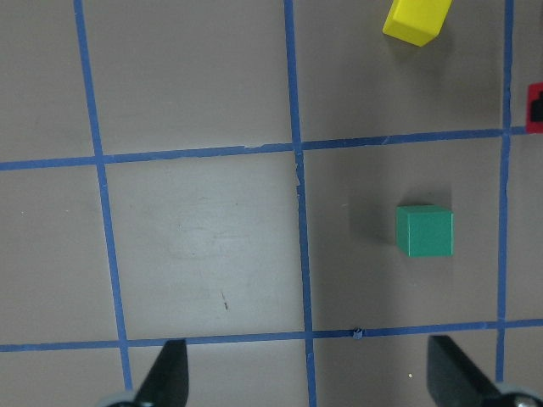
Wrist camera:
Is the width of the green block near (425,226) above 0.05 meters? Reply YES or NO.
YES
